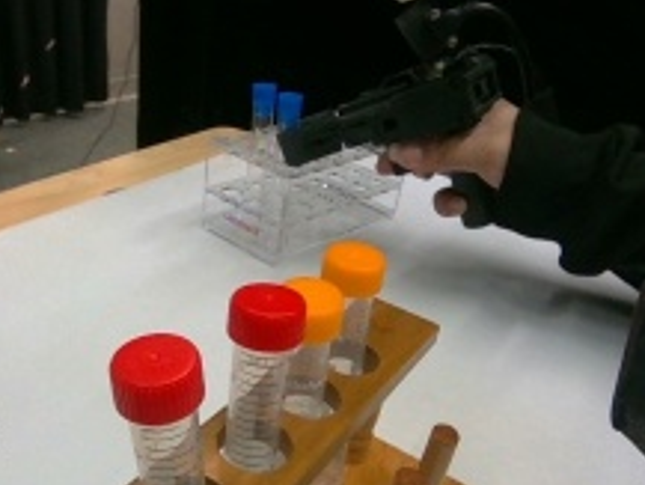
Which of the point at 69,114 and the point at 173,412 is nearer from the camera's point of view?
the point at 173,412

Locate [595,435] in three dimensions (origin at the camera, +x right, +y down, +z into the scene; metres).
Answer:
(0.143, 0.103, 0.356)

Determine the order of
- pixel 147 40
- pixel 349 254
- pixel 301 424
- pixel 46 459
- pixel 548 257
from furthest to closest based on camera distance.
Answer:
pixel 147 40 → pixel 548 257 → pixel 46 459 → pixel 349 254 → pixel 301 424

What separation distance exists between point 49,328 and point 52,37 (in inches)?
92.58

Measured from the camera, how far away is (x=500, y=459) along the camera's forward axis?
327 millimetres

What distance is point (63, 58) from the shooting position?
2472 millimetres

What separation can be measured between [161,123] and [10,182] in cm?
65.7

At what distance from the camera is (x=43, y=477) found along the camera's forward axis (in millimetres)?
262

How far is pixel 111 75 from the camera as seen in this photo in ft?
9.164

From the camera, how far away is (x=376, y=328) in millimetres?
255

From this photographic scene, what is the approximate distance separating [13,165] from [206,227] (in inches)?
72.33

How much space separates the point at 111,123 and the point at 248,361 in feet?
8.500

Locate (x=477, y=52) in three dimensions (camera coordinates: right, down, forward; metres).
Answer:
(0.091, -0.115, 0.414)

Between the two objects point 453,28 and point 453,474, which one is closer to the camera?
point 453,474

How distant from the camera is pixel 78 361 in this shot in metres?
0.335

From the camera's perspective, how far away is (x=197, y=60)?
157.1 centimetres

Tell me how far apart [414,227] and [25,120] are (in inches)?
90.80

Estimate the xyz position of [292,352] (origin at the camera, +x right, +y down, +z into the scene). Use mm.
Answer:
(-8, 30, 174)

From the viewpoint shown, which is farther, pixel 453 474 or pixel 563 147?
pixel 563 147

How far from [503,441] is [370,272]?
0.568 ft

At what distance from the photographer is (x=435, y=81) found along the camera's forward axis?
1.319 feet

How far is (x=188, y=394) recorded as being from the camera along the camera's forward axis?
0.139 meters

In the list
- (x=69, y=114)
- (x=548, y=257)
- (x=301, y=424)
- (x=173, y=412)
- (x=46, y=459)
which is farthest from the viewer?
(x=69, y=114)
